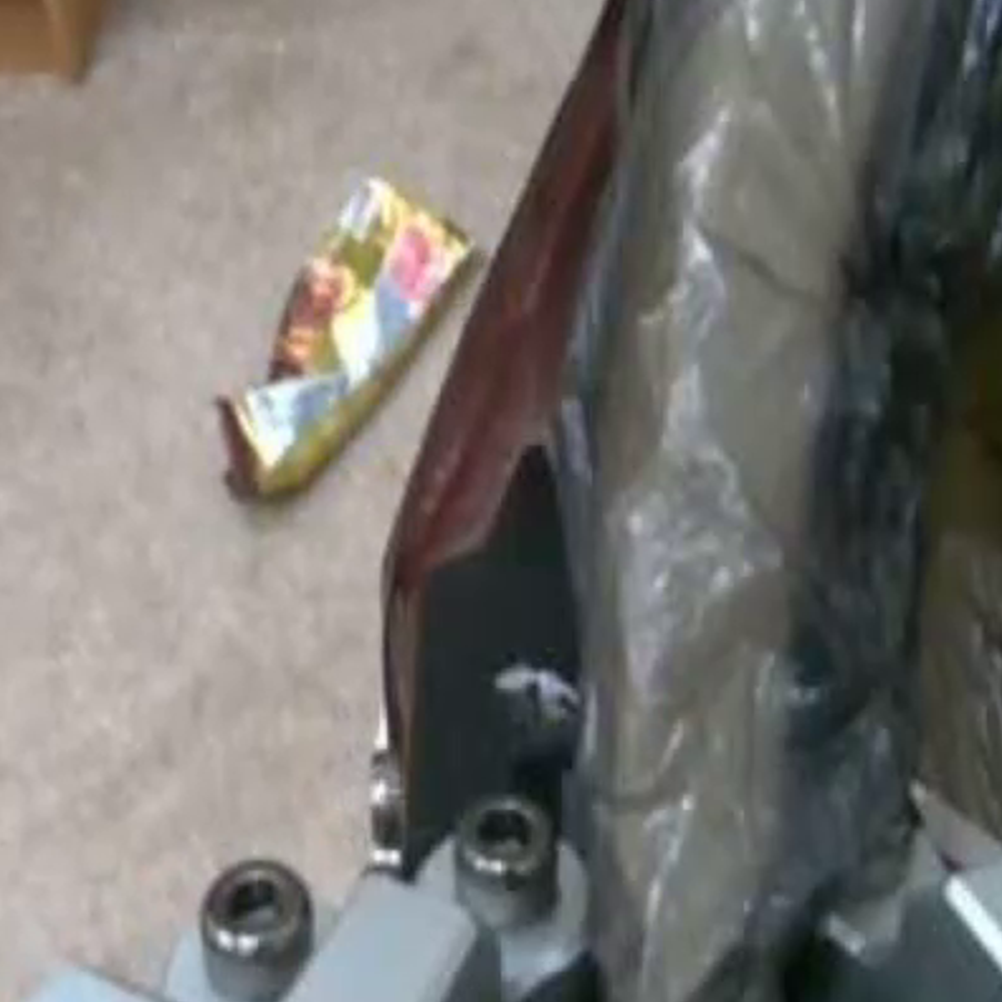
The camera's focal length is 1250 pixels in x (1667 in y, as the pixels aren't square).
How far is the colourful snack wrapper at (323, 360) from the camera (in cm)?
67.1
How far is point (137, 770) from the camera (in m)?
0.548
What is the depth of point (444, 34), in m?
0.889
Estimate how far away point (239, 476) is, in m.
0.625
